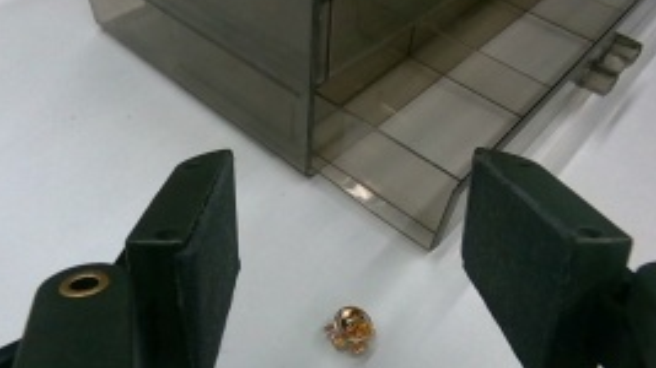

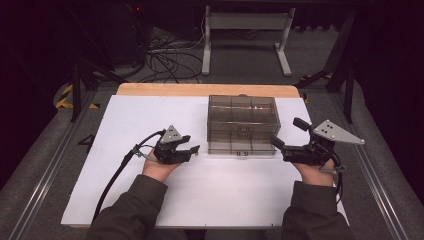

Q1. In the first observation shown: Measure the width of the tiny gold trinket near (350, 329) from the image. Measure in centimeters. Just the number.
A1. 1.3

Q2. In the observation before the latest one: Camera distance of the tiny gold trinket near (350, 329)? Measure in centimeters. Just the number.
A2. 14.7

